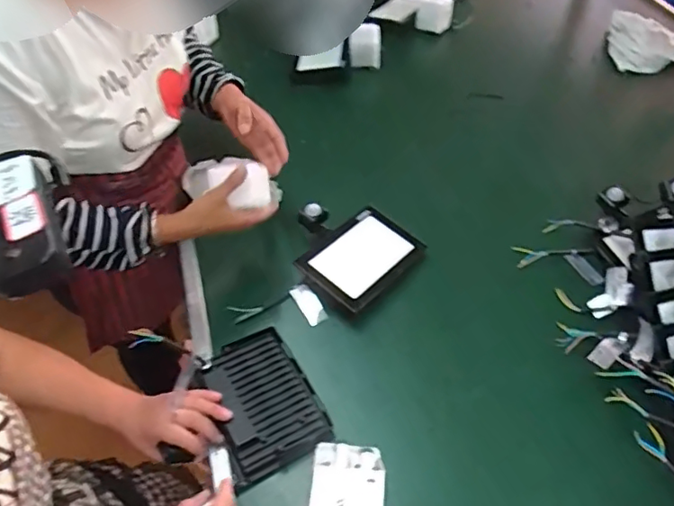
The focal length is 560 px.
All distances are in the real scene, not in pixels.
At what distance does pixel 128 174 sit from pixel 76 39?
195 mm

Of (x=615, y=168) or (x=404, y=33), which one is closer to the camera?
(x=615, y=168)

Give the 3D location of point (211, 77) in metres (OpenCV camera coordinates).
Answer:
(-0.218, -0.303, 0.978)

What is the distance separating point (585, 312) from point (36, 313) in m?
0.89

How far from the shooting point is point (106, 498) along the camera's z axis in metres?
0.74

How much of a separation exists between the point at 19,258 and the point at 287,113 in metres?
0.98

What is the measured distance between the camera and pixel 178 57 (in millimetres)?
902

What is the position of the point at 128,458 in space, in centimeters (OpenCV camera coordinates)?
(-31.5, 31.1, 85.6)

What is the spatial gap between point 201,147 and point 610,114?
3.282ft

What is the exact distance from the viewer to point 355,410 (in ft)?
2.42

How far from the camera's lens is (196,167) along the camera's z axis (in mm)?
1018

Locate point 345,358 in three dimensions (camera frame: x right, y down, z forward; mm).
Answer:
(13, 150, 796)

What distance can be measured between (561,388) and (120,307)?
75.2 cm

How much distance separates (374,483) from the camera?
66.3cm

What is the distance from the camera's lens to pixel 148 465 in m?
0.88

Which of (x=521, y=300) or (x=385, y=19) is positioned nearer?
(x=521, y=300)

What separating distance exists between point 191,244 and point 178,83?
0.28 metres

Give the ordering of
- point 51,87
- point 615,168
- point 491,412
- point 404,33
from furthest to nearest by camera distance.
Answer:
point 404,33 > point 615,168 > point 491,412 > point 51,87

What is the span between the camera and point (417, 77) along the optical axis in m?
1.40

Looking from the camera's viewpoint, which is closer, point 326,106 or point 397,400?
point 397,400

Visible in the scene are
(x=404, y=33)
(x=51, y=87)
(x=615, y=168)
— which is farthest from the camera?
(x=404, y=33)

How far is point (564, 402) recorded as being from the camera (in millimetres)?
766

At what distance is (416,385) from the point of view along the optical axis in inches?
30.44
